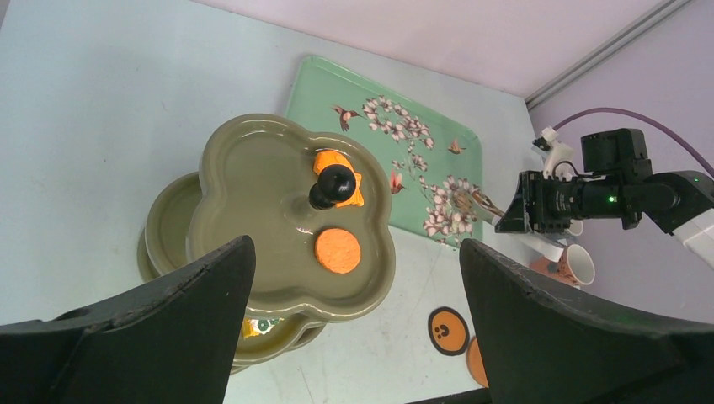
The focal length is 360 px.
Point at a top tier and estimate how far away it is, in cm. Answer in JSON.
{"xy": [253, 185], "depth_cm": 30.6}
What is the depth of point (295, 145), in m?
0.346
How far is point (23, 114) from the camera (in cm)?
47.3
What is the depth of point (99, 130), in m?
0.507
